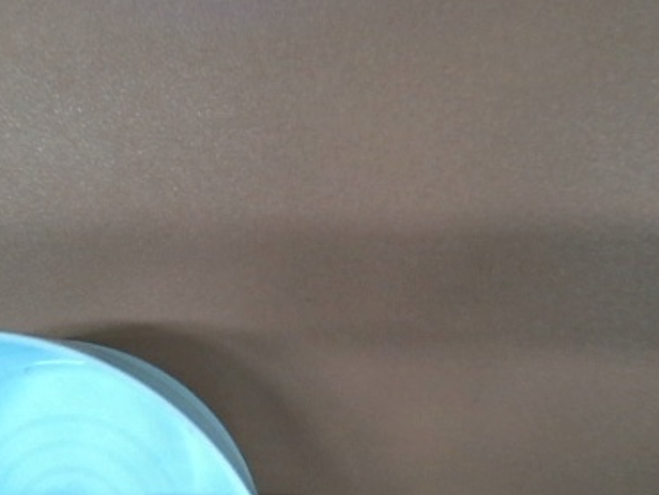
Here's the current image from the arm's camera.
Input: does the camera sit more than 7 cm from the point at (x=204, y=286)
Output: Yes
Input: Quick one: depth of the point at (x=459, y=104), in cm? Number only.
Output: 16.7
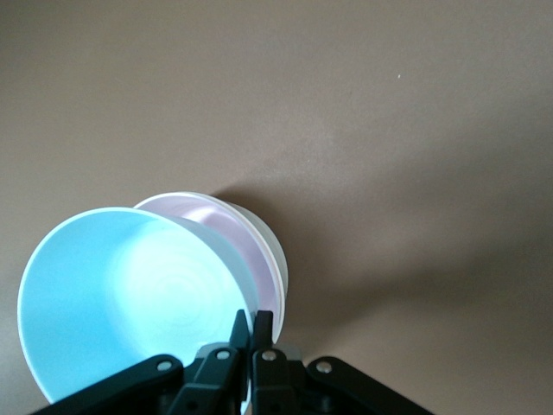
Input: does the camera sit more than 30 cm from the pink bowl at pixel (x=226, y=226)
Output: No
Input: Quick one: depth of the point at (x=244, y=13), in cm? Number only.
Output: 22.1
